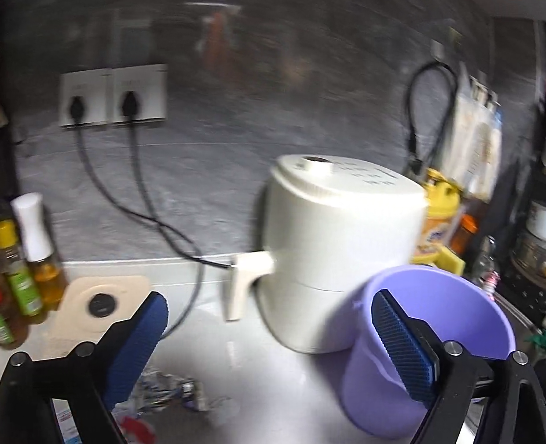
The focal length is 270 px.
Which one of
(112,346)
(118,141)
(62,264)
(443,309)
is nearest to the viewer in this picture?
(112,346)

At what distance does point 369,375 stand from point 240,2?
1.753ft

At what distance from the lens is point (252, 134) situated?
43.5cm

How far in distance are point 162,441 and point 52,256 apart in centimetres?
34.9

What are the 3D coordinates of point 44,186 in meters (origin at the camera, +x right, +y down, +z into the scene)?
(-0.396, -0.061, 0.343)

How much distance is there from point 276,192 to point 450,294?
0.28m

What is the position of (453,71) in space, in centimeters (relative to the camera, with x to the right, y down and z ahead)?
(45.2, -37.3, 48.4)

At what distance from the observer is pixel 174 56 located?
336mm

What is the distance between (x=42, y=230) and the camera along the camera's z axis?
12.75 inches

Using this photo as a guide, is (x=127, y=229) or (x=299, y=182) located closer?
(x=299, y=182)

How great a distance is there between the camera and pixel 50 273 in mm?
349

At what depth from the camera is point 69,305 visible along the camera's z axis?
13.74 inches

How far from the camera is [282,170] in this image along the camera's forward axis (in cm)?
34.5

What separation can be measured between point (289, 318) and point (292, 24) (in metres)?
0.47

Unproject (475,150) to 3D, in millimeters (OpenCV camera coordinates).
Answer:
(491, -171, 501)

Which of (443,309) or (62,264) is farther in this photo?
(62,264)

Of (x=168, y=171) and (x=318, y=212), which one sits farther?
(x=168, y=171)

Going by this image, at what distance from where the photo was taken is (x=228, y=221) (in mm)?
490

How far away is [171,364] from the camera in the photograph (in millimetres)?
331

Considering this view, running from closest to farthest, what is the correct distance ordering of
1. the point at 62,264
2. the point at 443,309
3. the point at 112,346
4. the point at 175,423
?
the point at 112,346
the point at 175,423
the point at 443,309
the point at 62,264

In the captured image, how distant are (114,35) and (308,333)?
0.53 m

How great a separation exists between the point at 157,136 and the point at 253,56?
20.0 centimetres

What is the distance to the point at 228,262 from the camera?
0.52m
